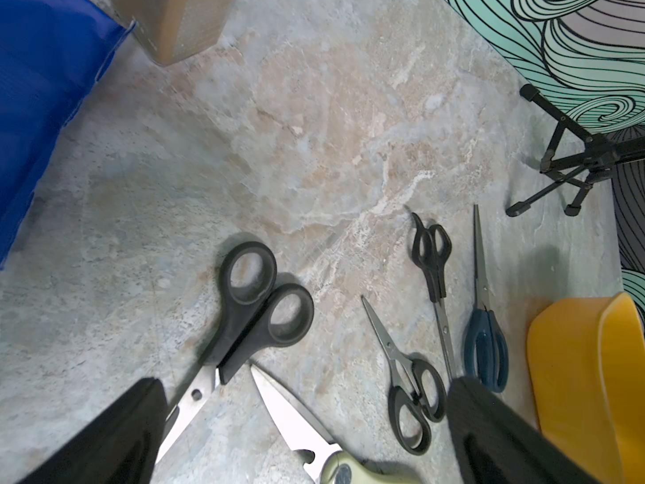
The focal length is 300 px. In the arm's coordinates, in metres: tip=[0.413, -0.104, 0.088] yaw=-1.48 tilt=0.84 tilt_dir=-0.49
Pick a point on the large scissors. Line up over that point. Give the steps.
Large scissors: pixel (248, 331)
Going straight down, the gripper lands at: (233, 352)
Gap right in the picture ≈ 0.008 m
Gap up in the picture ≈ 0.009 m
Picture right, in the arm's axes = (cos(yaw), sin(yaw)) = (cos(-1.48), sin(-1.48)) = (0.091, -0.996)
Picture up, in the arm's axes = (-sin(yaw), cos(yaw)) = (0.996, 0.091)
Move = gap right * picture right + gap up * picture up = 0.008 * (0.091, -0.996) + 0.009 * (0.996, 0.091) = (0.010, -0.007) m
Goal = tip + move = (0.413, -0.104) + (0.010, -0.007) = (0.423, -0.111) m
Length of the move = sqrt(0.010^2 + (-0.007)^2) = 0.012 m
Lined up already (within 0.02 m)? 0.012 < 0.02, so yes
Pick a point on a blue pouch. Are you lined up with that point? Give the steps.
Blue pouch: pixel (0, 45)
Going straight down, the gripper lands at: (233, 352)
Gap right in the picture ≈ -0.101 m
Gap up in the picture ≈ 0.114 m
Picture right, in the arm's axes = (cos(yaw), sin(yaw)) = (cos(-1.48), sin(-1.48)) = (0.091, -0.996)
Picture up, in the arm's axes = (-sin(yaw), cos(yaw)) = (0.996, 0.091)
Move = gap right * picture right + gap up * picture up = -0.101 * (0.091, -0.996) + 0.114 * (0.996, 0.091) = (0.104, 0.111) m
Goal = tip + move = (0.413, -0.104) + (0.104, 0.111) = (0.517, 0.007) m
Length of the move = sqrt(0.104^2 + 0.111^2) = 0.152 m
Lined up (within 0.02 m)? 0.152 >= 0.02, so no
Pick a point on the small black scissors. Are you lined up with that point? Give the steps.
Small black scissors: pixel (407, 394)
Going straight down, the gripper lands at: (233, 352)
Gap right in the picture ≈ 0.141 m
Gap up in the picture ≈ -0.042 m
Picture right, in the arm's axes = (cos(yaw), sin(yaw)) = (cos(-1.48), sin(-1.48)) = (0.091, -0.996)
Picture up, in the arm's axes = (-sin(yaw), cos(yaw)) = (0.996, 0.091)
Move = gap right * picture right + gap up * picture up = 0.141 * (0.091, -0.996) + (-0.042) * (0.996, 0.091) = (-0.029, -0.144) m
Goal = tip + move = (0.413, -0.104) + (-0.029, -0.144) = (0.384, -0.248) m
Length of the move = sqrt((-0.029)^2 + (-0.144)^2) = 0.147 m
Lined up (within 0.02 m)? 0.147 >= 0.02, so no
